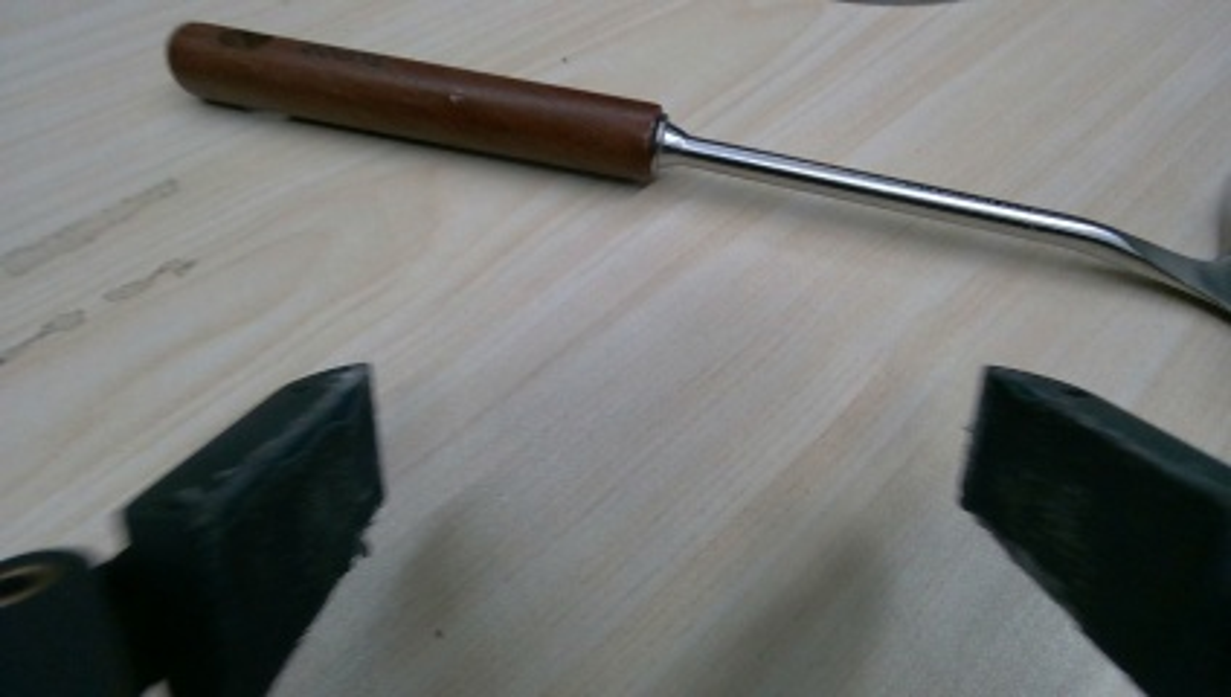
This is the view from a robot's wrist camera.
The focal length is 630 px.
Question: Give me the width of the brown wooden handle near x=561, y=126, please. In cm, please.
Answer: 1.7 cm

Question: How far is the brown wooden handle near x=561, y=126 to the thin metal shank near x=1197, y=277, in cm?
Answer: 14.6 cm

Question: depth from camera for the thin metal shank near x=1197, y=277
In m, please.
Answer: 0.139 m

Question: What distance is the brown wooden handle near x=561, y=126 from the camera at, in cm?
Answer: 14.5 cm

